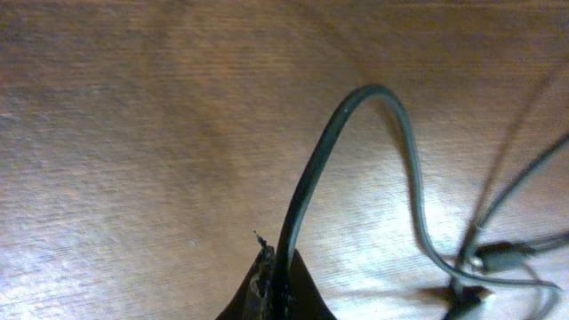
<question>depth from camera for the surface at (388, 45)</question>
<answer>11.0 cm.</answer>
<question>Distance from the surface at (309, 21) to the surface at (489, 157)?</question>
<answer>10.8 cm.</answer>
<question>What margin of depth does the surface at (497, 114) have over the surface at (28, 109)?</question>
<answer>3.8 cm.</answer>
